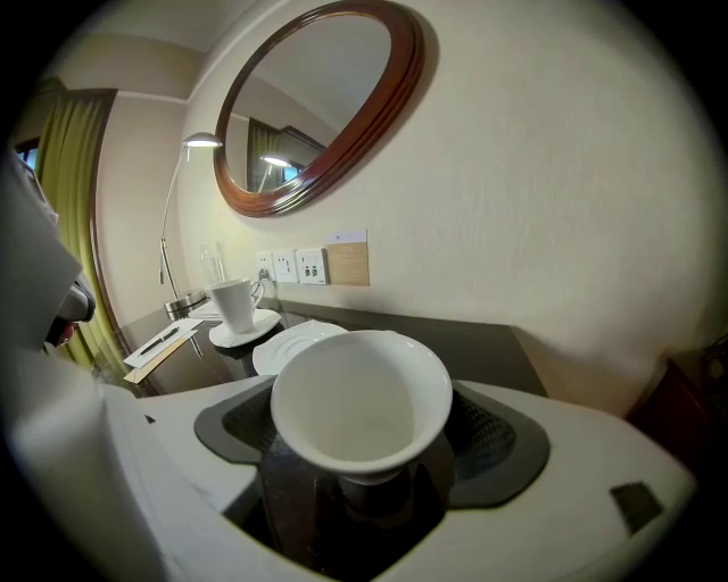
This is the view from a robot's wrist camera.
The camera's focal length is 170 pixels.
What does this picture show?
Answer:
A wide-angle view of a dark desk with white cups, saucers, a lit lamp, and paper with a pen, below a wood-framed mirror, with a gripper in the foreground.
Okay, the cup seen at (362, 399) versus the point at (471, 190): which one's closer to the camera? Answer in a sentence.
Answer:
In the comparison between the cup seen at (362, 399) and the point at (471, 190), the closer to the camera is the cup seen at (362, 399).
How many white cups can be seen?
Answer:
Two cups
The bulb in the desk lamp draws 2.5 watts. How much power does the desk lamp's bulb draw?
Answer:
The desk lamp's bulb draws 2.5 watts.
I need the depth offset of the point at (309, 237) relative to the point at (342, 210), please. Roughly is fine. Answer in a sentence.
Answer:
The camera's distance to the point at (309, 237) is greater than its distance to the point at (342, 210) by 5 cm.
how much further back is the point at (415, 147) compared to the point at (490, 161)
Roughly is fine. Answer in a sentence.
Answer:
Depth-wise, the point at (415, 147) exceeds the point at (490, 161) by 4 cm.
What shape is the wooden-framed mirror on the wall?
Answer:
Oval
